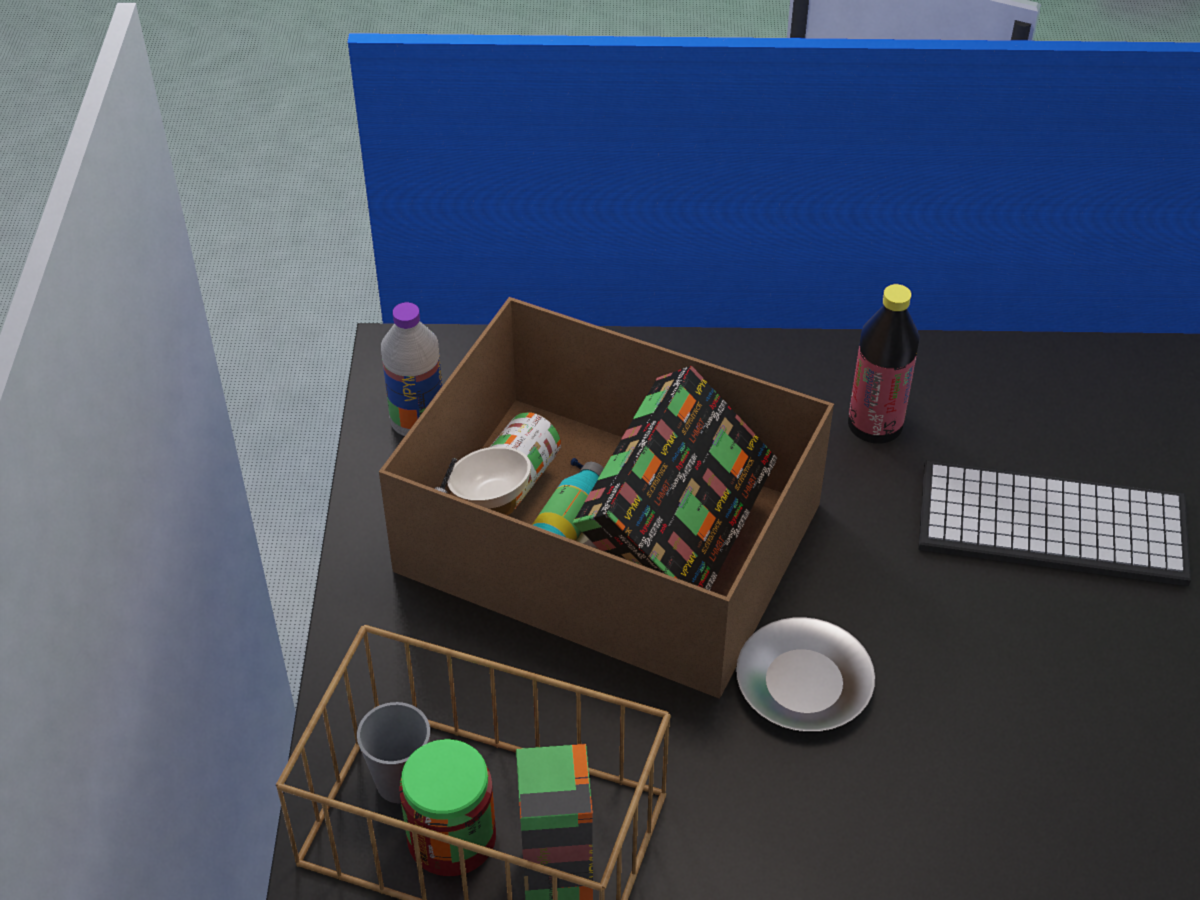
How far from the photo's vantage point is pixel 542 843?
5.233 ft

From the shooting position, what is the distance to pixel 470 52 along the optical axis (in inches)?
87.50

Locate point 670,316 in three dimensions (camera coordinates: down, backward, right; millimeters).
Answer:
(-194, -2555, 102)

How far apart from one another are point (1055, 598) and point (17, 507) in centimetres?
110.5

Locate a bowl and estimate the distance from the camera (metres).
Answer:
(490,476), 1.945 metres

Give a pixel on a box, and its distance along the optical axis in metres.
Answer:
[678,482], 1.880 metres

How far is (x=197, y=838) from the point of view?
225.9 cm

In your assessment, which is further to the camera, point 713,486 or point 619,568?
point 713,486

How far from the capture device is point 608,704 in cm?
186.6

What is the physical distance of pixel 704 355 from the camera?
2.22 m

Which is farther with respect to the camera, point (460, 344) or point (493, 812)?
point (460, 344)

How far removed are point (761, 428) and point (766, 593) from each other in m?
0.20

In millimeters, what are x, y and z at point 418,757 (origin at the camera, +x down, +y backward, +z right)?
(294, -1682, -173)

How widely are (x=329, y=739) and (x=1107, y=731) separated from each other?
806 millimetres

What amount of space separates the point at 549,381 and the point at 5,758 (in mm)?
810

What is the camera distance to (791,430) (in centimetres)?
198.0

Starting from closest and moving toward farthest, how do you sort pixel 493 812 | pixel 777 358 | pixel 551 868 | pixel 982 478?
pixel 551 868 → pixel 493 812 → pixel 982 478 → pixel 777 358

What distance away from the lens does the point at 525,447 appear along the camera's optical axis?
1989 millimetres

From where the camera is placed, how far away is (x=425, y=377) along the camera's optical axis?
2055mm
